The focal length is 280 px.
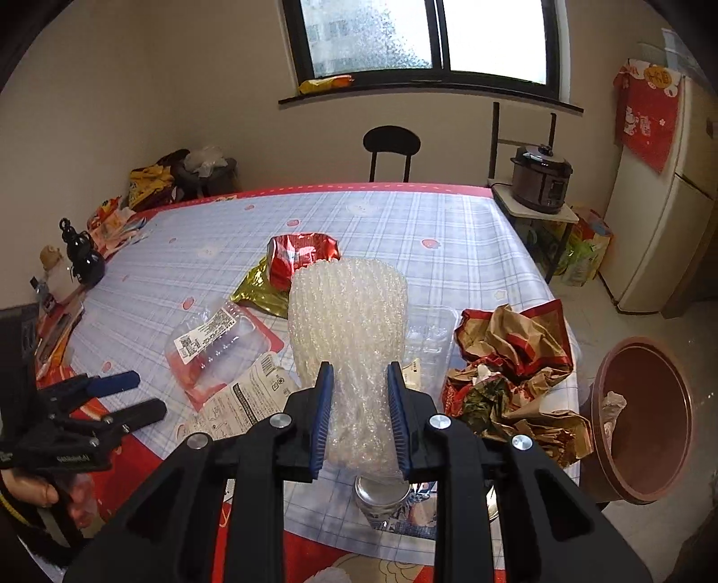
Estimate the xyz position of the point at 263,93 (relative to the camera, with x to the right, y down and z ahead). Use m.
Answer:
(-0.472, -1.025, 1.043)

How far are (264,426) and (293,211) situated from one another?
548mm

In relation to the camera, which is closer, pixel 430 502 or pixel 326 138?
pixel 430 502

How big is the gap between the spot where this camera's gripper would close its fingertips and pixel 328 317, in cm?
3.2

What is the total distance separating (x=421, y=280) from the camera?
14.35 inches

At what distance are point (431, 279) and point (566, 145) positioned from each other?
4.772 ft

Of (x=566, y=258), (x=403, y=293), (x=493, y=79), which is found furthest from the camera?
(x=566, y=258)

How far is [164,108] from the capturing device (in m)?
1.041

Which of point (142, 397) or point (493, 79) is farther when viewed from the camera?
point (493, 79)

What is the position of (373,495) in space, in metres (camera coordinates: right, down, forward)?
(0.012, 0.155, 0.177)

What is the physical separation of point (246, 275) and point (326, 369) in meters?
0.370

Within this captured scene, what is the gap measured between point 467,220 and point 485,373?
33.4 centimetres

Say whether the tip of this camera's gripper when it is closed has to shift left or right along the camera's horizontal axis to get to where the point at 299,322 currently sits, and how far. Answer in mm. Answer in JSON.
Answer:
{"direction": "left", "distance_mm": 31}

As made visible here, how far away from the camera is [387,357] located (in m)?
0.127

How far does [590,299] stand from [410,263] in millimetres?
1431

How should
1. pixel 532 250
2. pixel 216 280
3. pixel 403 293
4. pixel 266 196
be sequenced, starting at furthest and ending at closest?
pixel 532 250 > pixel 266 196 > pixel 216 280 > pixel 403 293

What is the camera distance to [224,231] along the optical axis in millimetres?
558

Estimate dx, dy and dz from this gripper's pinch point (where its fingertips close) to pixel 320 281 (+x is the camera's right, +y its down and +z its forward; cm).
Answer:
(-2.2, -4.6, 2.4)

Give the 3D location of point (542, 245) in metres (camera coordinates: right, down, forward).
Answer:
(1.048, -0.302, 1.294)

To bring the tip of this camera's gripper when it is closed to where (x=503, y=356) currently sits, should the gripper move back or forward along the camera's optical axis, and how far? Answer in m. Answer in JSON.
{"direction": "forward", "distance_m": 0.084}

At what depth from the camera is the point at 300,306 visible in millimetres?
144

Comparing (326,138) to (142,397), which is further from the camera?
(326,138)

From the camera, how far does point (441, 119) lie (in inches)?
42.71

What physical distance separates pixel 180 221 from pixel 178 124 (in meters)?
1.074

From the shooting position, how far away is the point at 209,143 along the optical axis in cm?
123.5

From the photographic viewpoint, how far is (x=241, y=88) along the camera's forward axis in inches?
39.94

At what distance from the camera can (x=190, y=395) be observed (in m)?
0.282
